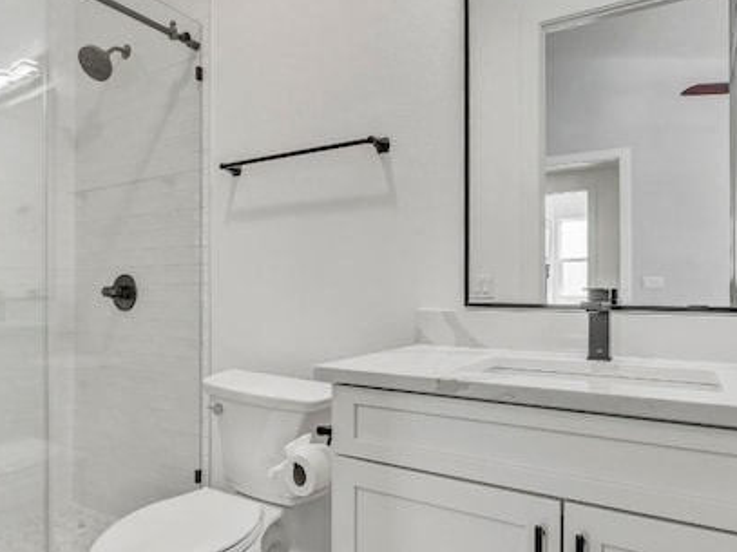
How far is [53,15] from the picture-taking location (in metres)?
1.77

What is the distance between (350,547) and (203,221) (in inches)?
51.1

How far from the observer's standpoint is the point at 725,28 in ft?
4.62

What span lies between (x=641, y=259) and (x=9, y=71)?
1.85 m

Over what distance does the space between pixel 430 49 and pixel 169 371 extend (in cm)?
140

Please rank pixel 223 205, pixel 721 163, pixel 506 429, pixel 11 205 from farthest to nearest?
pixel 223 205, pixel 11 205, pixel 721 163, pixel 506 429

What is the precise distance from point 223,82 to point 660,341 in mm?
1596

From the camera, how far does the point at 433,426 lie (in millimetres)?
1137

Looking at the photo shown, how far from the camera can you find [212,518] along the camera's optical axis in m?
1.43

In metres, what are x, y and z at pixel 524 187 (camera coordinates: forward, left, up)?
(1.58, -0.40, 0.23)

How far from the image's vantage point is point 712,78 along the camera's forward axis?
4.63ft

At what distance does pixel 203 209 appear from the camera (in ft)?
6.85

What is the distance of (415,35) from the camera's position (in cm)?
171

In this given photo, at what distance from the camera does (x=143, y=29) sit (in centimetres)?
202

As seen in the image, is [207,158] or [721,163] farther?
[207,158]

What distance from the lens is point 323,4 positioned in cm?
186

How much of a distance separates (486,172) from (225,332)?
3.38 ft

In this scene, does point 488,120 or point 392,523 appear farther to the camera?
point 488,120

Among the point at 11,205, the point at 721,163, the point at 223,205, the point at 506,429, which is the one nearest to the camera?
the point at 506,429

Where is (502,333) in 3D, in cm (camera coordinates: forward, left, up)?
(156, -34, -15)

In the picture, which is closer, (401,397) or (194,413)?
(401,397)

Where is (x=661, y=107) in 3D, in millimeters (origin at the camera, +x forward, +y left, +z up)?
(1450, -667, 387)

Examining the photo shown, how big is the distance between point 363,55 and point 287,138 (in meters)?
0.36
